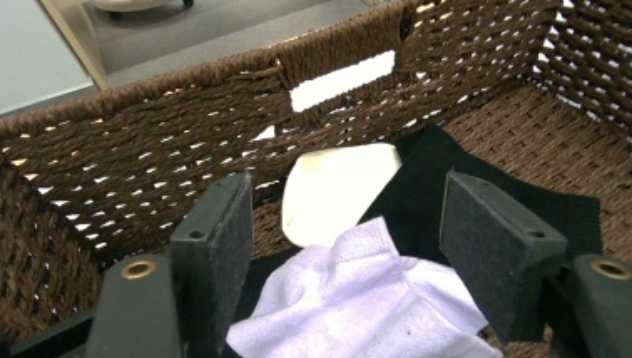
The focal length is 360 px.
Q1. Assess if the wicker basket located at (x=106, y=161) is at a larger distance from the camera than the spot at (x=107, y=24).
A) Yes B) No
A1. B

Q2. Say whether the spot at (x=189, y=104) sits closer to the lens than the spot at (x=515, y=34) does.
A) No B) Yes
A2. B

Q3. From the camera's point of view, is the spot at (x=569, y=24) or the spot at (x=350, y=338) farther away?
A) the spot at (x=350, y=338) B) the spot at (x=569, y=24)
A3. B

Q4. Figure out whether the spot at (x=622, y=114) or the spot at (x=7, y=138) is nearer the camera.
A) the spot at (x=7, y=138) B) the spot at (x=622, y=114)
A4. A

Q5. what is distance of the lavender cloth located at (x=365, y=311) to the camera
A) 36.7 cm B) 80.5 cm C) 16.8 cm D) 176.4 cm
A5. C

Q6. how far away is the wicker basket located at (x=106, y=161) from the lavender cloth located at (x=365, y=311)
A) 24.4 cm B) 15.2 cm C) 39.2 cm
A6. B

